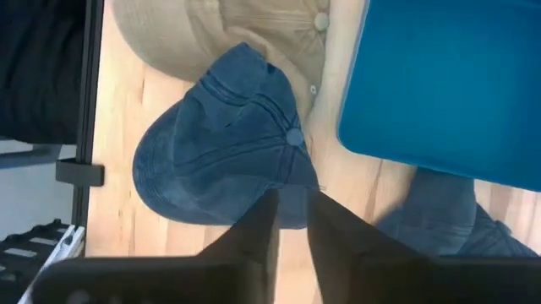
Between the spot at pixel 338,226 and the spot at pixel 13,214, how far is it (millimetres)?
Approx. 1504 millimetres.
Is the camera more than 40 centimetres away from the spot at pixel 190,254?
Nope.
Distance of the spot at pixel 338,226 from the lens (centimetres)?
Approx. 7.3 centimetres.
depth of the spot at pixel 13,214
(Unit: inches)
Approx. 43.6 inches.
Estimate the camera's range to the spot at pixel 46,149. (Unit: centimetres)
Approx. 82.4 centimetres.
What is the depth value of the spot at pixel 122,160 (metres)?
Approx. 0.325 metres.
